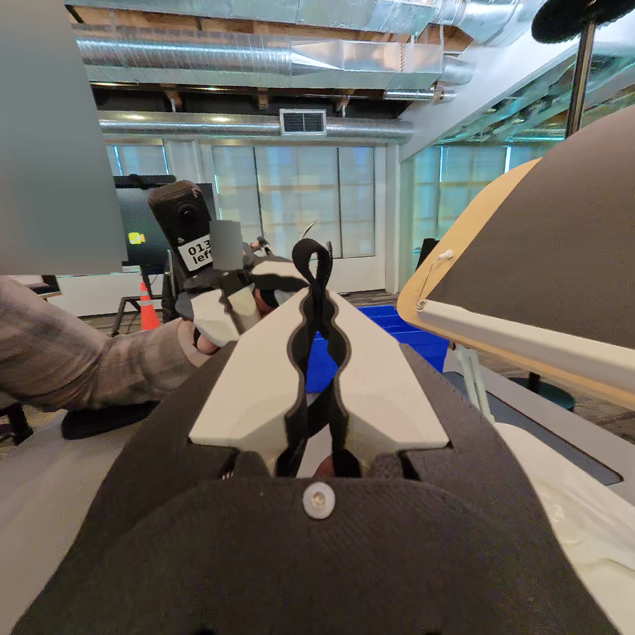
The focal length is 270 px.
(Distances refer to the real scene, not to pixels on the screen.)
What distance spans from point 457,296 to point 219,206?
17.207ft

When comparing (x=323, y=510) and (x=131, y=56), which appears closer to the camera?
(x=323, y=510)

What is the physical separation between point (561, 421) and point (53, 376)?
656 mm

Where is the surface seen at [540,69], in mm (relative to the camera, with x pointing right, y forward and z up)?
(2009, 2402, 2238)

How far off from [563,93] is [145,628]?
5.727 m

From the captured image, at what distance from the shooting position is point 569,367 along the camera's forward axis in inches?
6.13

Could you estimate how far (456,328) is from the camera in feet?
0.741

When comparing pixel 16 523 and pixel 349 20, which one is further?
pixel 349 20

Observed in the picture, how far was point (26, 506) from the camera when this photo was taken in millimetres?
273

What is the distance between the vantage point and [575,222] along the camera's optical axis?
21.4 cm

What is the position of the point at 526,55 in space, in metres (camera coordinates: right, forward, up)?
(1.949, 2.490, 2.447)

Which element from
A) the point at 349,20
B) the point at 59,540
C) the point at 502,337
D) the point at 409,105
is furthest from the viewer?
the point at 409,105

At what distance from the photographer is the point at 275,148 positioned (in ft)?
15.563

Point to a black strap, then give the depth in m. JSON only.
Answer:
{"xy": [317, 309], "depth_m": 0.131}

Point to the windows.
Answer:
(295, 199)

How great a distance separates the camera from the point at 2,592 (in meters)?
0.201

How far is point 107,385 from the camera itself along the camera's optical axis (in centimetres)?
37.2

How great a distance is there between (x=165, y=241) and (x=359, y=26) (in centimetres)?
298.6

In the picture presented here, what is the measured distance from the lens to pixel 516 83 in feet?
8.543
